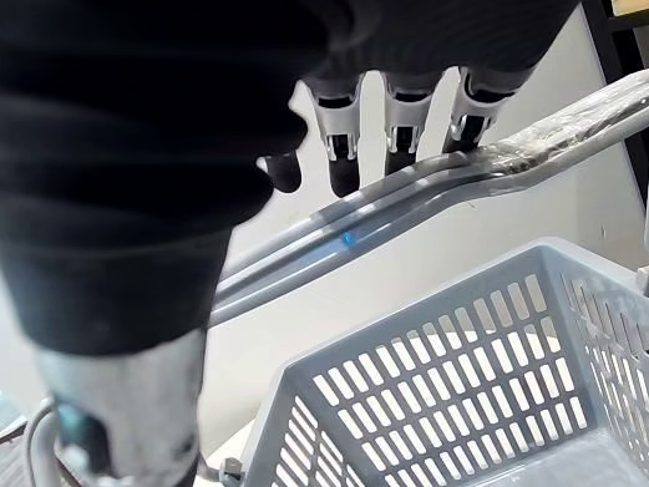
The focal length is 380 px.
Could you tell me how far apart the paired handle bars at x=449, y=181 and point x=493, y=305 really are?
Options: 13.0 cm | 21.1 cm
21.1 cm
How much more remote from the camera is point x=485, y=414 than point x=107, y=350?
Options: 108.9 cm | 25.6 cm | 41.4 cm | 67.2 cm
25.6 cm
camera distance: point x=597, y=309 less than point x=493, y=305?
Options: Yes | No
Yes
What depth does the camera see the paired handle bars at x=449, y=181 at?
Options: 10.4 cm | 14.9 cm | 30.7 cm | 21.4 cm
14.9 cm
